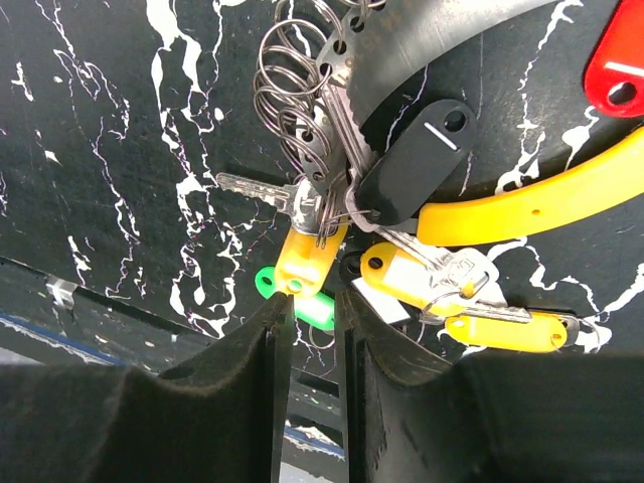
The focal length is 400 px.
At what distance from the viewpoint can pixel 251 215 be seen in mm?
176

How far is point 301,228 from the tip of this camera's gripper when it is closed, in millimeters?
27

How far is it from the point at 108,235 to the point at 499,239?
0.193 m

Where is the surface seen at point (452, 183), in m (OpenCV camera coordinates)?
(0.046, -0.022, 0.142)

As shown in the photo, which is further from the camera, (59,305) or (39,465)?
(59,305)

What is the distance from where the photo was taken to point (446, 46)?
0.113 m

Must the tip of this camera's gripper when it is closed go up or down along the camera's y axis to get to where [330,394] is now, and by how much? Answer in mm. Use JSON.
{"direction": "down", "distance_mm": 79}

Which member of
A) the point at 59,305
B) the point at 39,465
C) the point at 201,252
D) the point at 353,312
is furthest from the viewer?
the point at 59,305

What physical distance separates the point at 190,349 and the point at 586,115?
25.0cm

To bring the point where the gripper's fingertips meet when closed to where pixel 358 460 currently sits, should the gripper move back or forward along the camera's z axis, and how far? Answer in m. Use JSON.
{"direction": "back", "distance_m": 0.046}

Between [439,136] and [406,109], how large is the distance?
0.014 metres

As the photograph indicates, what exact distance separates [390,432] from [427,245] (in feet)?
0.324

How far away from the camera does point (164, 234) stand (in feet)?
0.655

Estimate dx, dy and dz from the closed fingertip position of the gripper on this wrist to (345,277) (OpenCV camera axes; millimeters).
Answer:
(19, -2, 32)

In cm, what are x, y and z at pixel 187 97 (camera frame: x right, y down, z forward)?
(-5.1, -5.6, 14.9)

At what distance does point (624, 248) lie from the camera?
138 mm

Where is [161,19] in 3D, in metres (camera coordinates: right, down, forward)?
(-0.055, -0.077, 0.134)

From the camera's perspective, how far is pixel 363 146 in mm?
136

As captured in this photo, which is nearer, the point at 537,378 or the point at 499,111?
the point at 537,378

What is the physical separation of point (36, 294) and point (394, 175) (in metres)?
0.278

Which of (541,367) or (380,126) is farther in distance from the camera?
(380,126)

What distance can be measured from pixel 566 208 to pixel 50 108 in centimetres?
20.7

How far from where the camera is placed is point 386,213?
0.474 feet

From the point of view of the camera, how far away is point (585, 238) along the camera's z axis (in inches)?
5.53

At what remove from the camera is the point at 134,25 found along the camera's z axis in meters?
0.138

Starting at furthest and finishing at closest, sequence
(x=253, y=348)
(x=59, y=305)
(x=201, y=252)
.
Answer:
(x=59, y=305)
(x=201, y=252)
(x=253, y=348)

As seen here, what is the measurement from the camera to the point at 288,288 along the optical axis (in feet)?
0.574
